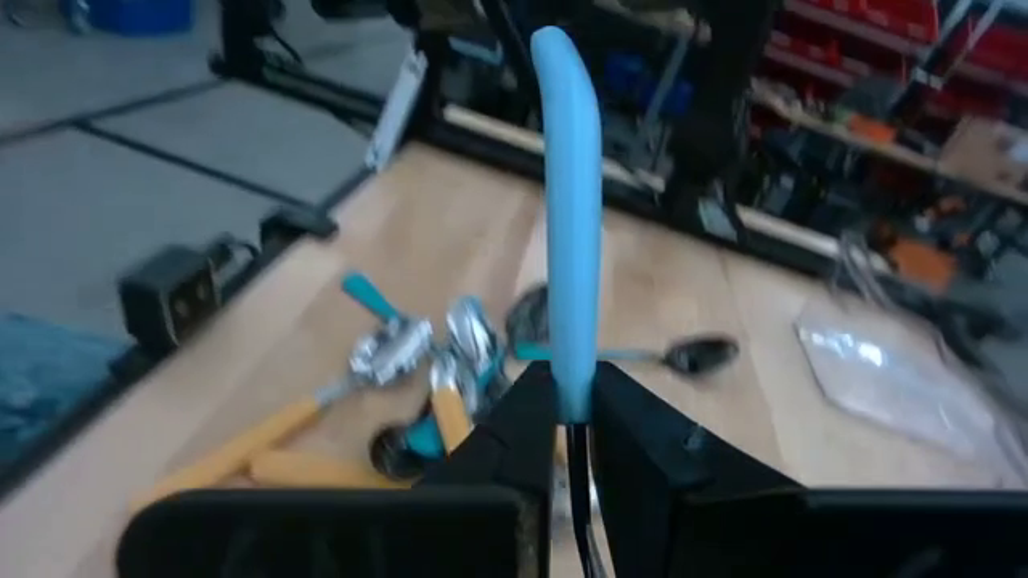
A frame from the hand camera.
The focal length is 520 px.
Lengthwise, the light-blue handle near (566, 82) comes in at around 83 millimetres.
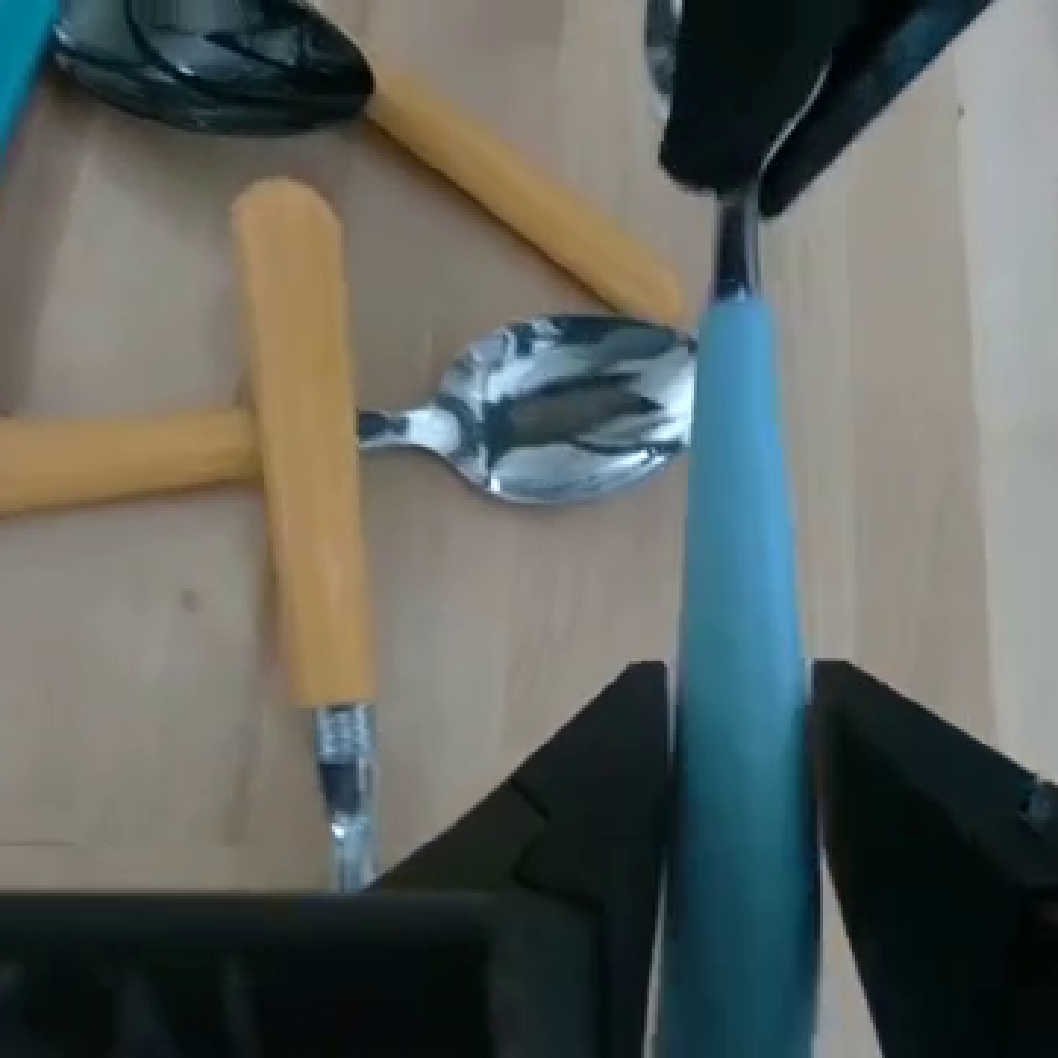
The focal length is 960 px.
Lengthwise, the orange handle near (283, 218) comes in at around 93 millimetres.
